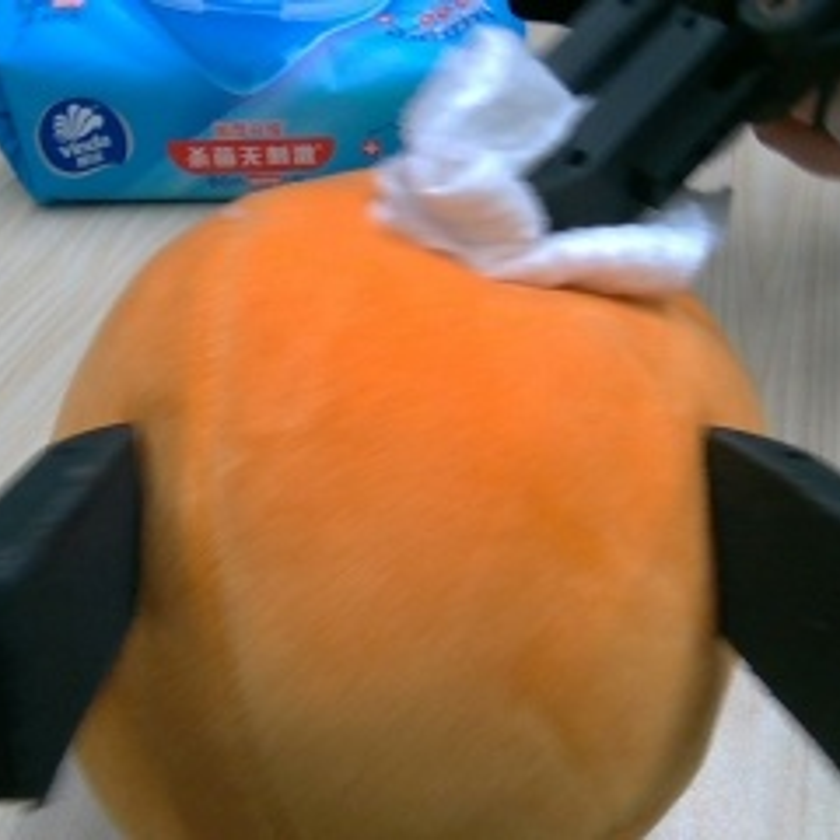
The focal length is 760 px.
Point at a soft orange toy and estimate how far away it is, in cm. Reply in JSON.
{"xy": [425, 663], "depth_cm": 8.8}
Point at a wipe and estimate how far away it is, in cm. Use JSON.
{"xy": [491, 113], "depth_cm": 10.6}
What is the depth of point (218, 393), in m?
0.082
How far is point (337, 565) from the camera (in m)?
0.089
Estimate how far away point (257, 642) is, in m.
0.078
